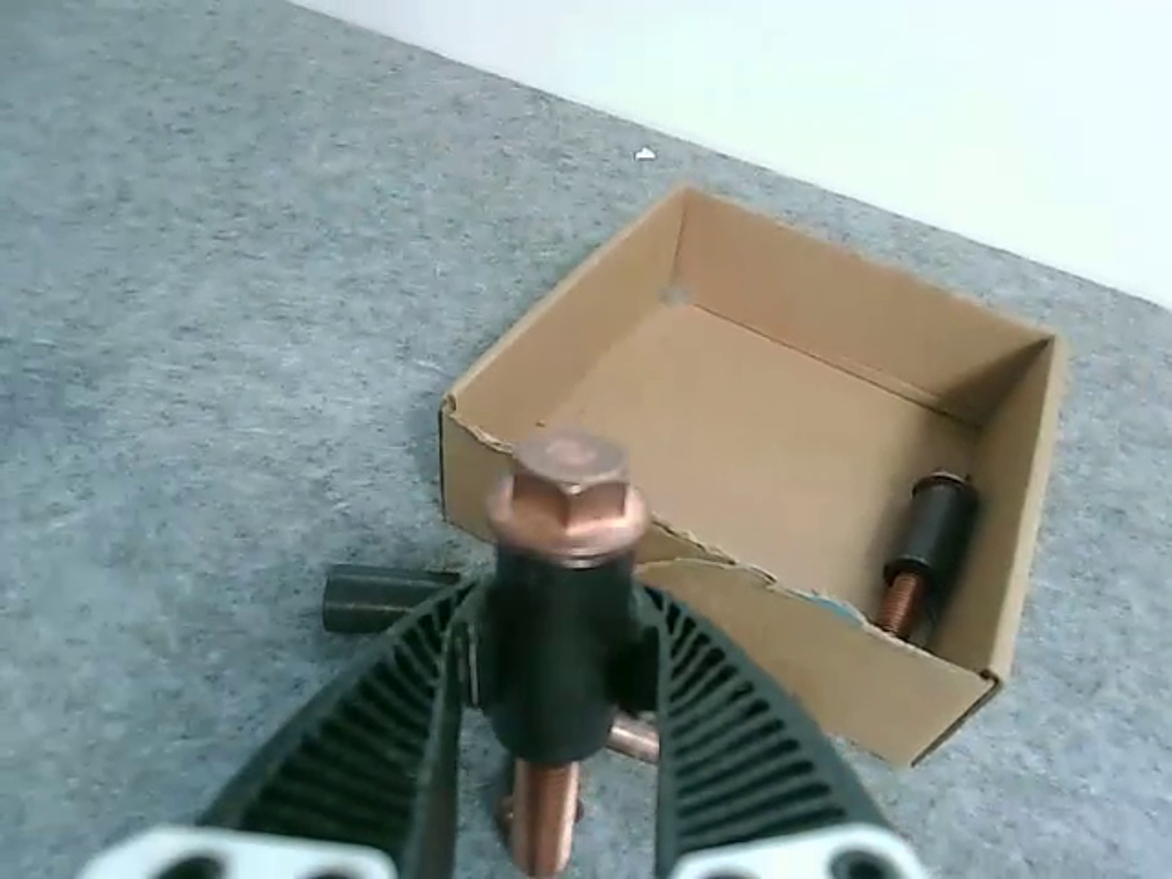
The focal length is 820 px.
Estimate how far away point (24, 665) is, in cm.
20.7
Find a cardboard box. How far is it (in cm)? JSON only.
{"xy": [782, 379], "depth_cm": 32.8}
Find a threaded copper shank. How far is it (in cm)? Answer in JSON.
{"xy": [542, 792], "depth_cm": 12.0}
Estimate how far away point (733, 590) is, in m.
0.208
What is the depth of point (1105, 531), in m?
0.296
